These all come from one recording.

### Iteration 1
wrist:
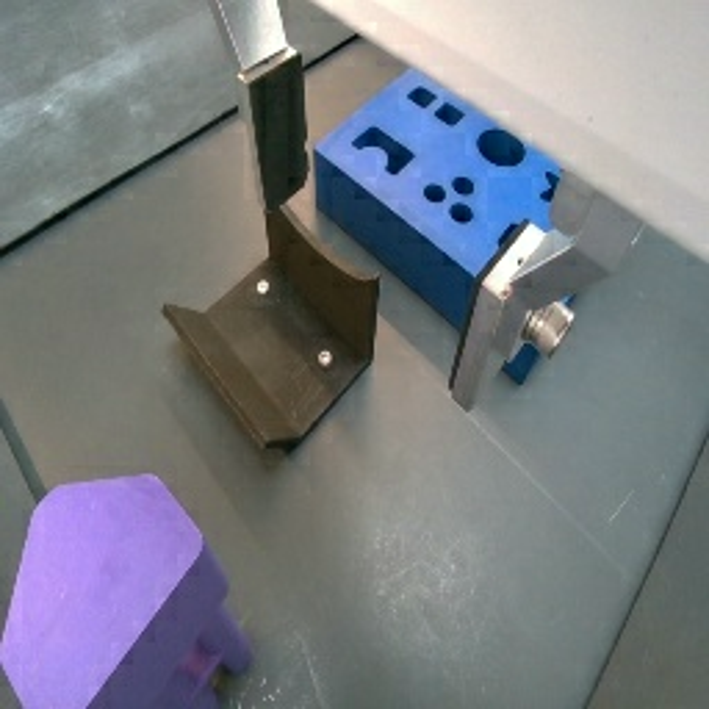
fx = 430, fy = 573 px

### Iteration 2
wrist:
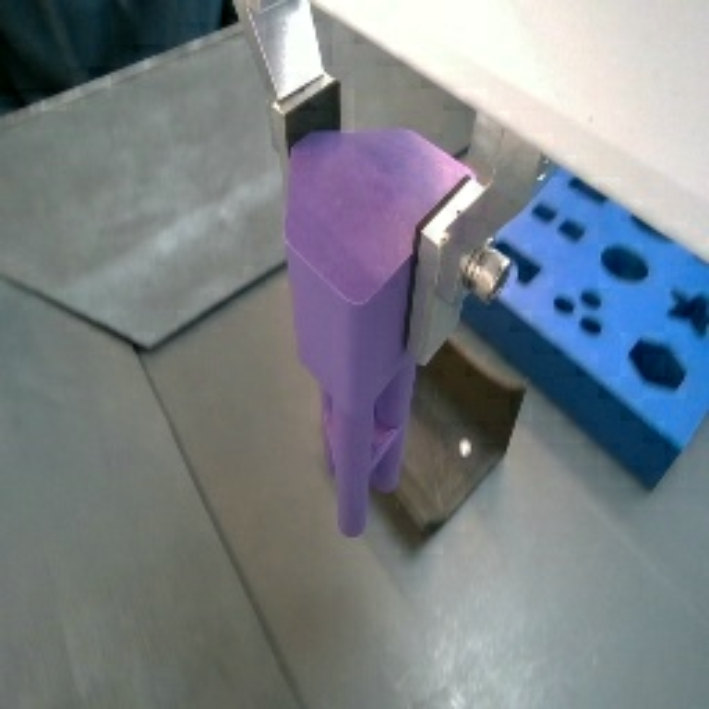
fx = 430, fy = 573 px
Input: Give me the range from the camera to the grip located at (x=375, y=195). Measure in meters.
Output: 0.117 metres
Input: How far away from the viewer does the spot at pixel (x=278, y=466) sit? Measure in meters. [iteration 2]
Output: 0.381 metres
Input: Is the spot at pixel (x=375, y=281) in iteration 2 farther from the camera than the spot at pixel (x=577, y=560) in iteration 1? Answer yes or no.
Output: No
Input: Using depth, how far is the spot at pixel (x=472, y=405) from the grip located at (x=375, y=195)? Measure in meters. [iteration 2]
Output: 0.286 metres
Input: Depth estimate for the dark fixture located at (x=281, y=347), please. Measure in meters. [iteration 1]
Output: 0.340 metres
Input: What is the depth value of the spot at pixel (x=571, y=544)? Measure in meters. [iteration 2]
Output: 0.334 metres
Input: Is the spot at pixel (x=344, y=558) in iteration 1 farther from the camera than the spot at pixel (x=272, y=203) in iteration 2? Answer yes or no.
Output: No
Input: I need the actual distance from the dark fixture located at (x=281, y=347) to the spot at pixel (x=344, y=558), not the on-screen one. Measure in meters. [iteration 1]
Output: 0.130 metres
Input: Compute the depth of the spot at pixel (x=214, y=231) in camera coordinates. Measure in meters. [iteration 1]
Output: 0.405 metres
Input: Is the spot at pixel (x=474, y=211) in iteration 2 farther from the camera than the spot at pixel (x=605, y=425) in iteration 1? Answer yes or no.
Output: No
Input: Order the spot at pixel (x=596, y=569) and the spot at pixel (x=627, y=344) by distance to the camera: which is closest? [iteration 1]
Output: The spot at pixel (x=596, y=569)
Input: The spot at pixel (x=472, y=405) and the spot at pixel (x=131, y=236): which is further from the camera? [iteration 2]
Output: The spot at pixel (x=131, y=236)
